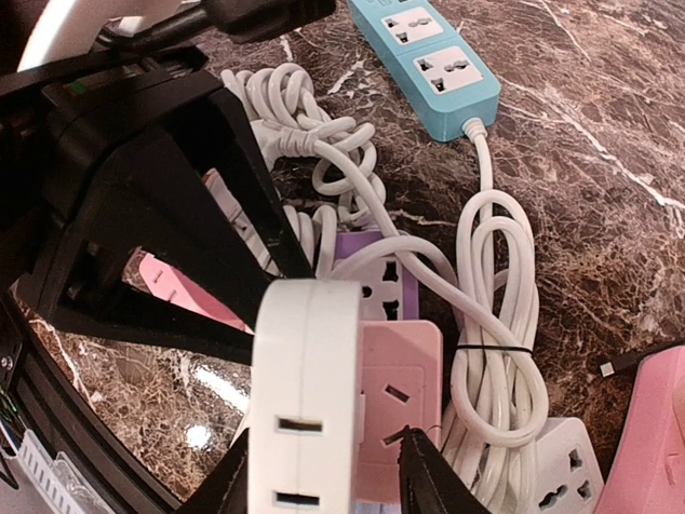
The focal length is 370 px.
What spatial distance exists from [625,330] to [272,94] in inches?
9.84

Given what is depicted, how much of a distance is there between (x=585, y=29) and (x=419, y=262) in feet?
0.86

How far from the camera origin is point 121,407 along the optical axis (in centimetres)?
22.0

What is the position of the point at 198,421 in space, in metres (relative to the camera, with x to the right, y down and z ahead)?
(-0.091, 0.104, 0.207)

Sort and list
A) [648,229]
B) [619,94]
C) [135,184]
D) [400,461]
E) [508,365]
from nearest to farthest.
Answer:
[135,184], [400,461], [508,365], [648,229], [619,94]

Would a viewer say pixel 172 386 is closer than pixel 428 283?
No

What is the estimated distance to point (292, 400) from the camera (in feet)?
0.21

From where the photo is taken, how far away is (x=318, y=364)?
65mm

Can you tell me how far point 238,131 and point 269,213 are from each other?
0.091 ft

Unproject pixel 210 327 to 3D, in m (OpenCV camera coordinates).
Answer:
(-0.039, 0.021, 0.102)

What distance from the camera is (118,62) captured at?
0.235ft

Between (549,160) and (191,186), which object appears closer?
(191,186)

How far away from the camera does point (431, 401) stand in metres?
0.10

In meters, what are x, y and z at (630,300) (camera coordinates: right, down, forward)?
(0.170, 0.025, 0.172)

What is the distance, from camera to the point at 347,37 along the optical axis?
265mm

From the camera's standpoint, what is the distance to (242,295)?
88 mm

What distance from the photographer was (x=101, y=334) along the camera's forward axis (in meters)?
0.09

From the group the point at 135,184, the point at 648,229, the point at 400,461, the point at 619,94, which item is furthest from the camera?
the point at 619,94

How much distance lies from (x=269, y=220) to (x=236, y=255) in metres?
0.03

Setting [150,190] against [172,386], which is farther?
[172,386]

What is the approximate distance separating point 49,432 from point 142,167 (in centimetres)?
32.2

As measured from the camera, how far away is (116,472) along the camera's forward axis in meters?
0.21

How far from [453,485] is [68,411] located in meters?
0.31
